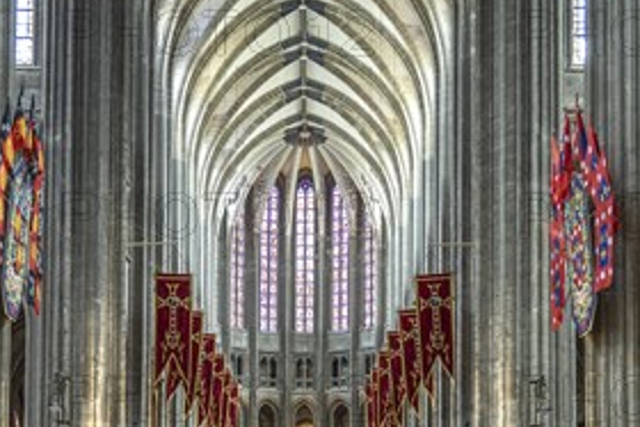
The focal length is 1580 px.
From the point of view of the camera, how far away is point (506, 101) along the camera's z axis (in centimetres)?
4687

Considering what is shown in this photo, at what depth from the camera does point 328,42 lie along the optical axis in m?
77.6

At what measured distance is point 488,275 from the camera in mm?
49901

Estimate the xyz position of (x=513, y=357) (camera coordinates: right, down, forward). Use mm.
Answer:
(5629, 4198, 46062)

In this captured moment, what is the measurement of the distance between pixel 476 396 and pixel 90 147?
1458cm

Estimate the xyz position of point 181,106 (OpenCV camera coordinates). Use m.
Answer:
(-6.28, -4.87, 71.83)

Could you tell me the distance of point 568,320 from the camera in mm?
41382

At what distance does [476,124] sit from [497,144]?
4.10m

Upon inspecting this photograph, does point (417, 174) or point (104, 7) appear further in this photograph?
point (417, 174)

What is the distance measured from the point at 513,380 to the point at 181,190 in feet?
99.0

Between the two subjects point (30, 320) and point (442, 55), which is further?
point (442, 55)

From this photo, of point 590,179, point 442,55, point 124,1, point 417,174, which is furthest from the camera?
point 417,174

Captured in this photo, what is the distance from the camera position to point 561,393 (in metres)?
41.8

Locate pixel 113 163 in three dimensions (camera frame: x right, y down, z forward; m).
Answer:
(-6.45, -1.57, 49.23)

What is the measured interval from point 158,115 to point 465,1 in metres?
13.8

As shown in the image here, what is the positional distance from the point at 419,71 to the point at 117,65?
22715 mm

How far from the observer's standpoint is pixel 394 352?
5382 cm

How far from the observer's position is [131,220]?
5360 centimetres

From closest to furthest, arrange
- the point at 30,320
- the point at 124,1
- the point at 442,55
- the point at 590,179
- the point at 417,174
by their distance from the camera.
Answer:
the point at 590,179 → the point at 30,320 → the point at 124,1 → the point at 442,55 → the point at 417,174

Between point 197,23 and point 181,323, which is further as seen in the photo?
point 197,23

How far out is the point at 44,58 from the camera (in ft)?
144

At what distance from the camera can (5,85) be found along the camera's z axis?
32.1m

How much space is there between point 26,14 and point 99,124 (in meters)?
4.47
